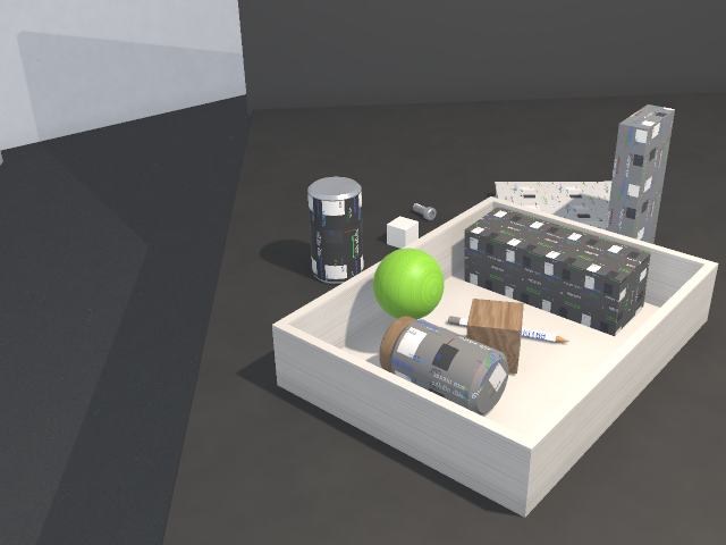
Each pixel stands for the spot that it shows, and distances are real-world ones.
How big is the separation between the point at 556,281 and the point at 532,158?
0.507 m

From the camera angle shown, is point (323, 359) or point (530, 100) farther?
point (530, 100)

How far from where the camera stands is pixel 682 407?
855 millimetres

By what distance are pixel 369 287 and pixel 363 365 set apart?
17.3 cm

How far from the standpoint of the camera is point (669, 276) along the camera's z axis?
990mm

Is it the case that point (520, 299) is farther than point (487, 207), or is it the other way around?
point (487, 207)

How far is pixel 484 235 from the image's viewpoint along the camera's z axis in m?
1.026

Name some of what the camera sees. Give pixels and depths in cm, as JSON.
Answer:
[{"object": "cube", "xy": [497, 327], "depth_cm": 87.8}, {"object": "can", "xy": [336, 228], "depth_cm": 104.4}, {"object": "block", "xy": [402, 232], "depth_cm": 115.3}, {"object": "jar", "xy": [445, 363], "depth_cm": 82.6}]

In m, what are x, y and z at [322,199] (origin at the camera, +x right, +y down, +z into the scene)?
(-0.048, -0.088, 1.028)

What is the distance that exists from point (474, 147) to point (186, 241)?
129.8 cm

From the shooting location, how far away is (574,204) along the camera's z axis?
47.86 inches

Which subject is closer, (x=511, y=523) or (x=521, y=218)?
(x=511, y=523)

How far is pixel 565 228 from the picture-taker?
3.374ft

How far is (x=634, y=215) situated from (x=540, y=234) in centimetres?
12.9

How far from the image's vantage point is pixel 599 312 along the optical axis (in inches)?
37.86

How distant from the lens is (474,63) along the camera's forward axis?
1.680 m

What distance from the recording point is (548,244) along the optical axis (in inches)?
39.32

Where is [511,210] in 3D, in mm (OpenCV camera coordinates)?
(186, -78, 1076)
